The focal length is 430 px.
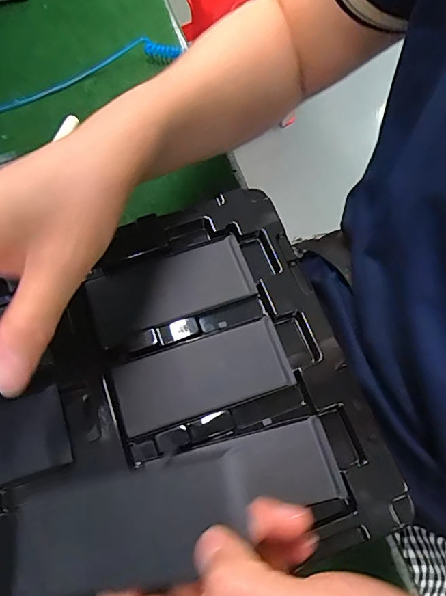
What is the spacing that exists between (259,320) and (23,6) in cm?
41.3

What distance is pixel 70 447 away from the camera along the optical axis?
229 mm

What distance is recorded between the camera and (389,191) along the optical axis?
0.888 feet

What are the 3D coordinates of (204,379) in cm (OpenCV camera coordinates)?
(-1.1, 4.7, 24.7)

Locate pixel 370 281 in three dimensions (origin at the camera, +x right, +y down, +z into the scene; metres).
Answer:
(0.103, -0.011, 0.307)

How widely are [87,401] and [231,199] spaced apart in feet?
0.51

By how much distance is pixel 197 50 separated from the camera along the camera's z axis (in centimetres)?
30.0

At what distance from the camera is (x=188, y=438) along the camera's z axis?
234mm

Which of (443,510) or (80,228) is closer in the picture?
(80,228)

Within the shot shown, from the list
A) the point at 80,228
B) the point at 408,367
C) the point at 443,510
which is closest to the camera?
the point at 80,228

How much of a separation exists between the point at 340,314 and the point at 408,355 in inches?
2.89

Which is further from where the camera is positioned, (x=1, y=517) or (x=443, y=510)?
(x=443, y=510)

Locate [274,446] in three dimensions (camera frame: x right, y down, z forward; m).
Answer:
(0.028, 0.081, 0.233)

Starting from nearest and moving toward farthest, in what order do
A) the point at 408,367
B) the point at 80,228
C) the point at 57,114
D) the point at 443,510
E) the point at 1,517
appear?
1. the point at 80,228
2. the point at 1,517
3. the point at 408,367
4. the point at 443,510
5. the point at 57,114

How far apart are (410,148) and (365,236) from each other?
2.90 inches

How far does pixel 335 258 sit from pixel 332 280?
36 mm

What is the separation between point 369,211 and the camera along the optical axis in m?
0.31

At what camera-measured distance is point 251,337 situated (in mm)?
258

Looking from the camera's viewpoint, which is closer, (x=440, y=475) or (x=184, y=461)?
(x=184, y=461)

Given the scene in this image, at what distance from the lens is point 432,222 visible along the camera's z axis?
0.725 ft

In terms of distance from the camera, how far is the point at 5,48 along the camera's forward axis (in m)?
0.43

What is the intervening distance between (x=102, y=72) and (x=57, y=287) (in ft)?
1.02

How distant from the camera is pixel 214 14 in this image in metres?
1.01
